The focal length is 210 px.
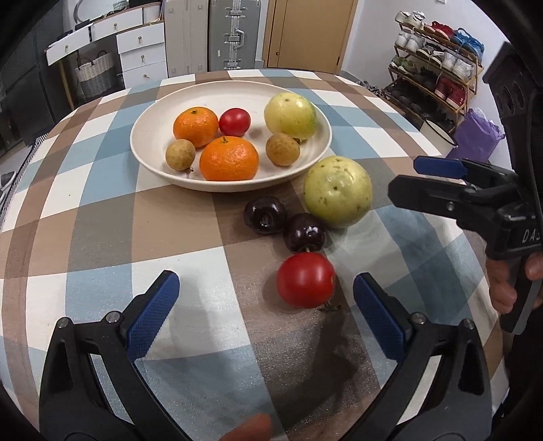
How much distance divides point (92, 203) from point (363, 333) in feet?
0.77

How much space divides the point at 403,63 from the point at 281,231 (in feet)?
5.78

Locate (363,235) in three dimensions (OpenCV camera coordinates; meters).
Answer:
(0.076, 0.018, 0.150)

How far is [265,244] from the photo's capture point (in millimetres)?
137

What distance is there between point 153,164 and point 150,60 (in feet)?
5.08

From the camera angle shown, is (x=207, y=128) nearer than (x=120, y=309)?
No

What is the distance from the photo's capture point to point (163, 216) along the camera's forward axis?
5.56 inches

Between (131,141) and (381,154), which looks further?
(381,154)

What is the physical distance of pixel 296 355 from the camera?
0.10 metres

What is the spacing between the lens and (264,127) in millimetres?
214

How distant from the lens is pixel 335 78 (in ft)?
1.30

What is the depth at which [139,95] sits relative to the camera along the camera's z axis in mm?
266

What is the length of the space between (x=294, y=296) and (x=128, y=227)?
126 millimetres

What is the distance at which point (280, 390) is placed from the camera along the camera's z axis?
0.08m

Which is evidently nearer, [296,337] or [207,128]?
[296,337]

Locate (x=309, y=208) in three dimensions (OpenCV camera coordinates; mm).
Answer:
(27, -3, 131)

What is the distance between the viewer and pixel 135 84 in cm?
113.2
